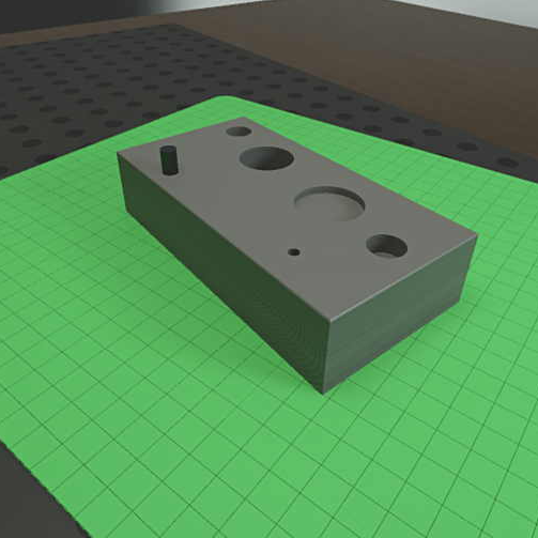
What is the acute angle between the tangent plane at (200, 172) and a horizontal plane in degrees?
0
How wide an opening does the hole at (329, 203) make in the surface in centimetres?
3.5
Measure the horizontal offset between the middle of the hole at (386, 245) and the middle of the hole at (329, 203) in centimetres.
4.2
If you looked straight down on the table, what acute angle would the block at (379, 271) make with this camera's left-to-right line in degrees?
52
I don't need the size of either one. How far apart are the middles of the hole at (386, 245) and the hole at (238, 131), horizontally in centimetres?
14.2
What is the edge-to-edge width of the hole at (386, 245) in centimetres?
1.8
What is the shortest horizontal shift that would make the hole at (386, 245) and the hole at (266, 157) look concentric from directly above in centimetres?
10.1
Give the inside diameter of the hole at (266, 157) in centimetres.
3.2
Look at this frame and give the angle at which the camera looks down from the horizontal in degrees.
38
